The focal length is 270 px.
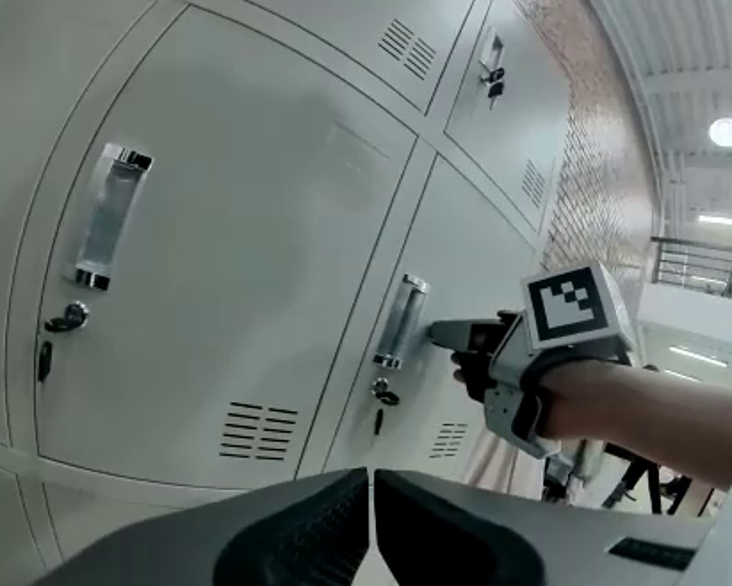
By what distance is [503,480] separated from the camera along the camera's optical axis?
66.3cm

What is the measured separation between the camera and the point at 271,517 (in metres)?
0.055

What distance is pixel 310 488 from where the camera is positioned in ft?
0.243

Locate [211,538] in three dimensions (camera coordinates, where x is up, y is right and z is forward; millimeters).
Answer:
(-56, -38, 43)

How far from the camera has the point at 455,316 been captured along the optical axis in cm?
33.8

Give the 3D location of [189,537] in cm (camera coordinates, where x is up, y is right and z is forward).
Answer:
(-5.6, -4.3, 4.2)

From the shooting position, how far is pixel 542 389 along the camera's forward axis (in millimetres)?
206

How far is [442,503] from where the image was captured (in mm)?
62

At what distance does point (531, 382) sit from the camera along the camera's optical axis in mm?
207

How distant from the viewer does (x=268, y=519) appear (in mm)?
54

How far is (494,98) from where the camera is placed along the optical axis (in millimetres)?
370
